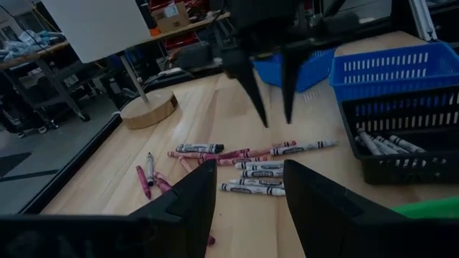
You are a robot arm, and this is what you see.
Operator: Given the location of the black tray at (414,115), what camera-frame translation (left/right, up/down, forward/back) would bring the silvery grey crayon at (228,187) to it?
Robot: right 22.9 cm, up 9.1 cm, back 1.7 cm
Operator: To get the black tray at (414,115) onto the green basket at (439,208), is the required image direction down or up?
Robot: down
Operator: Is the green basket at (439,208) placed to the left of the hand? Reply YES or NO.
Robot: NO
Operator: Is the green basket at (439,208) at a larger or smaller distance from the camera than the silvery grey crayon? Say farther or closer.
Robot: closer
